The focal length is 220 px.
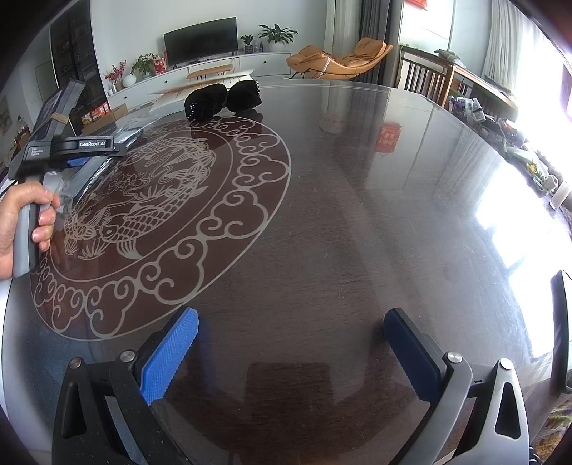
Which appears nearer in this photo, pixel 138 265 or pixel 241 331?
pixel 241 331

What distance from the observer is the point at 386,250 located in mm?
140

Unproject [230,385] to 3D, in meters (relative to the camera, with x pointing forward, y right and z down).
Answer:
(0.093, -0.030, 0.071)

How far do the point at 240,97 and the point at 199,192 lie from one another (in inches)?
7.22

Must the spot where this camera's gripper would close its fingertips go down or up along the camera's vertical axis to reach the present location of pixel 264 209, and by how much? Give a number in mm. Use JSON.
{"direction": "up", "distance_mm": 63}

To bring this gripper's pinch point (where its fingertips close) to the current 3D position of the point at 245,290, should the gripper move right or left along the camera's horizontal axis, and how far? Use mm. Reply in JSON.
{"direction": "left", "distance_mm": 27}

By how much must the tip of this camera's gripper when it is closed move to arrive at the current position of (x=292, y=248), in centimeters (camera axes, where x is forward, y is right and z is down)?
(1.2, 0.1, -3.5)

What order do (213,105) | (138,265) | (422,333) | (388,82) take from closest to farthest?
(422,333), (138,265), (213,105), (388,82)

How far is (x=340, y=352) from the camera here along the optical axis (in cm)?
10.3

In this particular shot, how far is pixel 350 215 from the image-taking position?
0.158 m

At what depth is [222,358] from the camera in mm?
101

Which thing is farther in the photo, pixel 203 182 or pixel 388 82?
pixel 388 82

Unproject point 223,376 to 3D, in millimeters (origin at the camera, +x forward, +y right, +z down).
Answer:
(95, -34, 67)

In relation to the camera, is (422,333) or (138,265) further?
(138,265)

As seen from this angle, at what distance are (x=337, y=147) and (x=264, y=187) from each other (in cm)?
10.2

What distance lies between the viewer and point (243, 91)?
0.248 metres

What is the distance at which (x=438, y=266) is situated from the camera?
0.432 ft

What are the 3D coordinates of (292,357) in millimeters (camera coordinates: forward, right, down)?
(102, 2, 57)

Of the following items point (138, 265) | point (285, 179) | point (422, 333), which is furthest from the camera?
point (285, 179)

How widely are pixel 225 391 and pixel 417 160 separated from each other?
0.917 ft

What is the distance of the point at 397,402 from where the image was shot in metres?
0.084

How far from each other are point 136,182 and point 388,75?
2539 millimetres

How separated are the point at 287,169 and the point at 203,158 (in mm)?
93

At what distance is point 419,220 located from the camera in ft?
0.513

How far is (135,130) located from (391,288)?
387mm

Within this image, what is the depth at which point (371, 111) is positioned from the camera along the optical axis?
0.299 meters

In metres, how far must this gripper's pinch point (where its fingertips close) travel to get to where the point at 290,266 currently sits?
0.024
